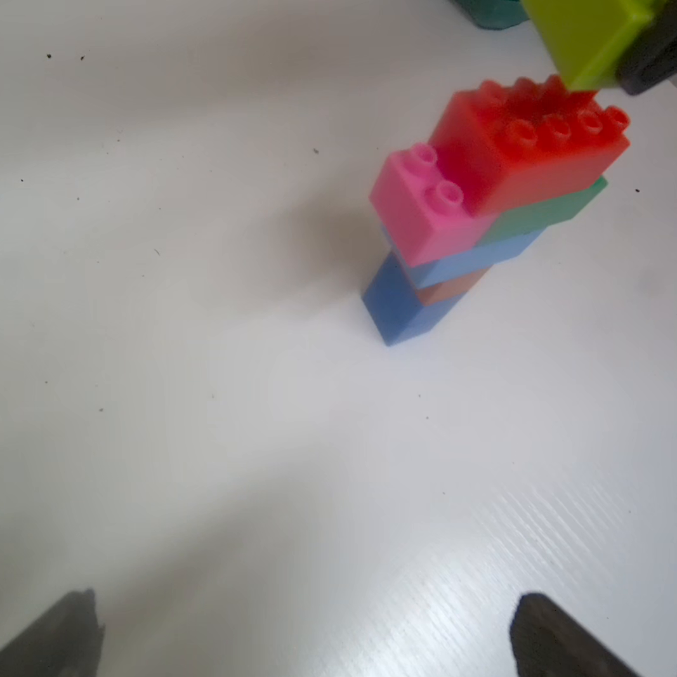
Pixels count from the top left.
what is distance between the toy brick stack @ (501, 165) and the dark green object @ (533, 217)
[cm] 3.9 cm
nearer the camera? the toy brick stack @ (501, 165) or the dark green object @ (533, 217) the toy brick stack
